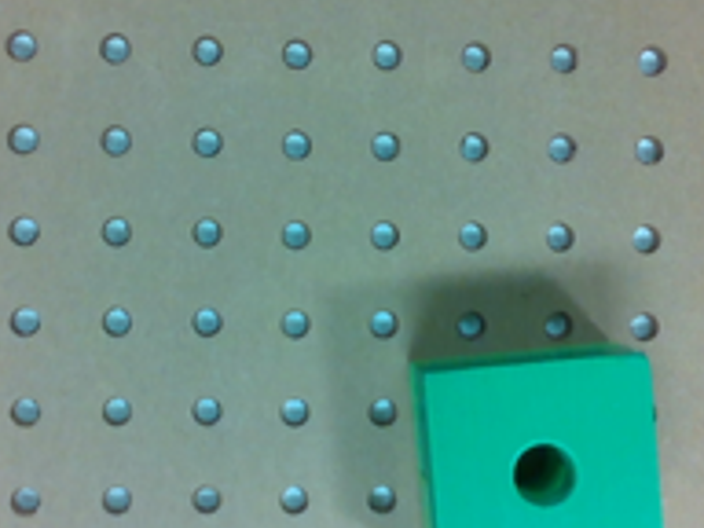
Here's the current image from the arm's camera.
Prompt: What distance is the spot at (291, 339) from the camera at? In mm, please.
Response: ~309mm.

Prompt: Say the depth of the spot at (346, 100). In mm, please.
Response: ~309mm.

Prompt: How far does the spot at (555, 449) lie from the point of view of this shot? In mm, please.
Response: ~292mm.

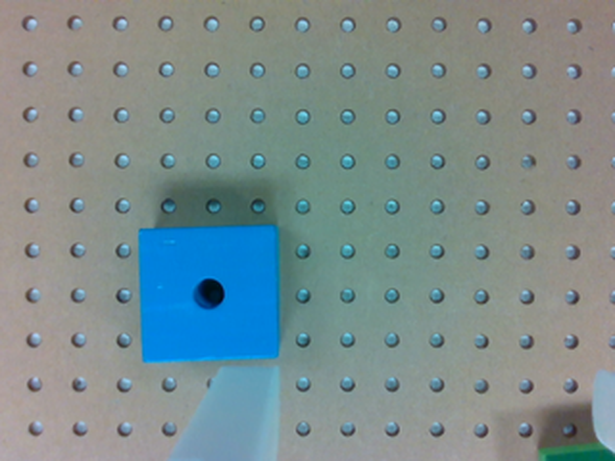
Prompt: What distance is the spot at (429, 383) from the camera at? In mm, please.
Response: ~333mm.

Prompt: Say the depth of the spot at (150, 435). In mm, please.
Response: ~333mm.

Prompt: How far does the spot at (517, 193) lie from the point of view of this shot? In mm, please.
Response: ~331mm.

